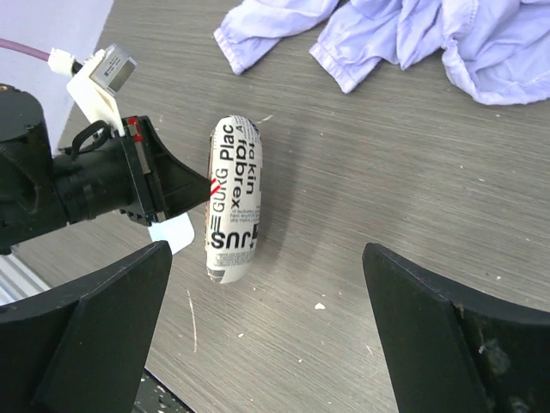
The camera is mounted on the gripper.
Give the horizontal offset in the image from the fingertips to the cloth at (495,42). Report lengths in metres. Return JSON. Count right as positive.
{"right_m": 0.208}

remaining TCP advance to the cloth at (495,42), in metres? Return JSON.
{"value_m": 0.231}

